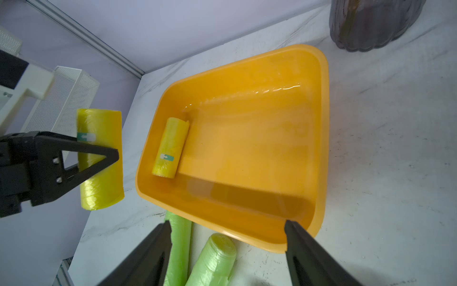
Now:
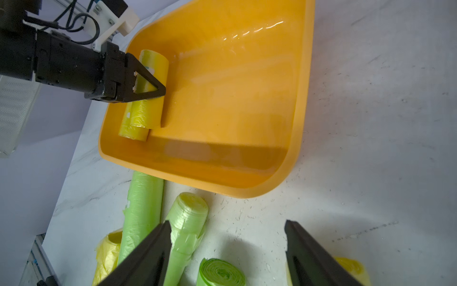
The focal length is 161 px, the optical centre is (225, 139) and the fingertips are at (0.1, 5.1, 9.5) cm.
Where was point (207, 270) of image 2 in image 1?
out of view
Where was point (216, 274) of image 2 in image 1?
out of view
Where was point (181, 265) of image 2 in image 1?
out of view
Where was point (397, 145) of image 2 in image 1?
[409, 207]
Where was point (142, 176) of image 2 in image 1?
[175, 215]
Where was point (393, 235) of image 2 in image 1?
out of view
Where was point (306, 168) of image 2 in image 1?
[327, 220]
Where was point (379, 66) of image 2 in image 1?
[387, 132]
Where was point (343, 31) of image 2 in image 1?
[352, 98]
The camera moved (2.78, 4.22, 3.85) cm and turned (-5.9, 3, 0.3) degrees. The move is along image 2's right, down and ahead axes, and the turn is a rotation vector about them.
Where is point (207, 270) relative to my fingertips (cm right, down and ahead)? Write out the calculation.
In image 1: out of view, so can't triangulate
Depth by eye ≈ 17.2 cm
Right of the camera ≈ -1.9 cm
Down from the camera ≈ 13.1 cm
Offset = (right, down, depth) − fingertips = (-1.9, 13.1, 17.2) − (0.1, 5.1, 9.5) = (-2.0, 8.0, 7.7) cm
Is that point where the fingertips would close? no
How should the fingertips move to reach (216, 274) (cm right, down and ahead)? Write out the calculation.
In image 1: out of view, so can't triangulate
Depth by eye ≈ 17.1 cm
Right of the camera ≈ -1.0 cm
Down from the camera ≈ 13.4 cm
Offset = (right, down, depth) − fingertips = (-1.0, 13.4, 17.1) − (0.1, 5.1, 9.5) = (-1.1, 8.3, 7.6) cm
Is that point where the fingertips would close? no
